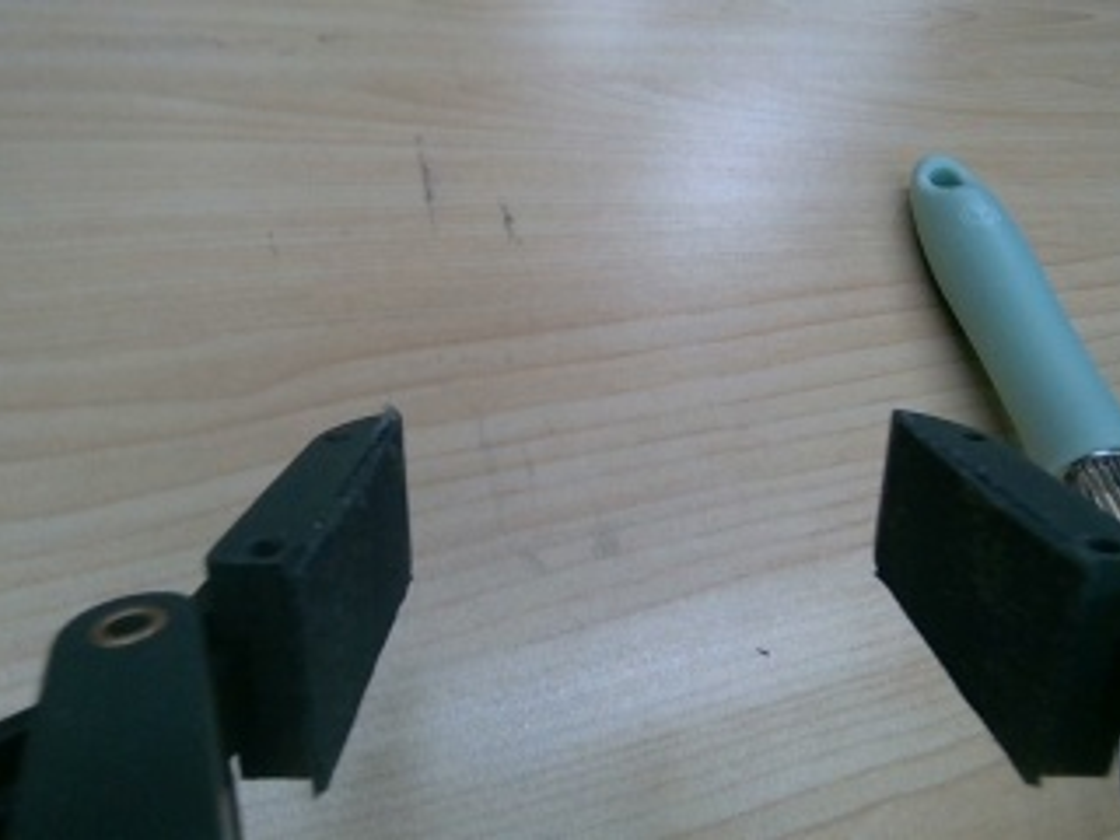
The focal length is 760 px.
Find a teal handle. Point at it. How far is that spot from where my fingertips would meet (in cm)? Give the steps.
Where the fingertips would meet: at (632, 470), depth ~ 11.4 cm
Teal handle: at (1076, 425), depth ~ 17.2 cm
Forward = object depth - fingertip depth = 17.2 - 11.4 = 5.8 cm
Right of the fingertips ~ 10.6 cm
Down from the fingertips ~ -0.6 cm
Distance = sqrt(forward**2 + right**2 + down**2) = sqrt(5.8**2 + 10.6**2 + (-0.6)**2) = 12.1 cm
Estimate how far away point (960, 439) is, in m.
0.091
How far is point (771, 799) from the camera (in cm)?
14.0
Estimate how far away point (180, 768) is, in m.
0.051
